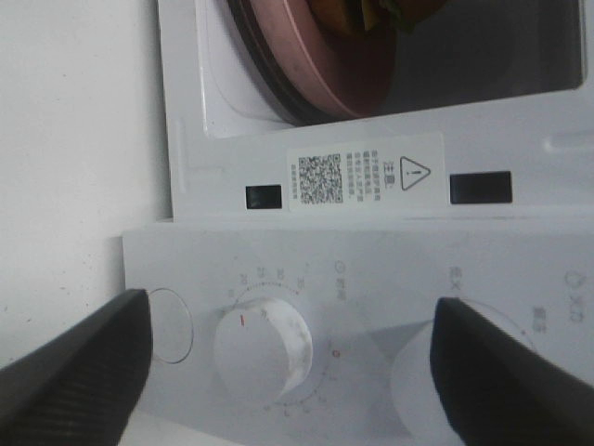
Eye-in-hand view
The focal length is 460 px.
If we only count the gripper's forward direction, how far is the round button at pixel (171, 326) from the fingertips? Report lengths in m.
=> I'd say 0.089 meters.
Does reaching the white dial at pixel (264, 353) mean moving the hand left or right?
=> I'd say left.
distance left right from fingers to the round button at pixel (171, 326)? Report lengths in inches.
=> Maybe 2.3 inches left.
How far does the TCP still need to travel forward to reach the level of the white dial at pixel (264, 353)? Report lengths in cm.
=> 4.3 centimeters from the fingertips.
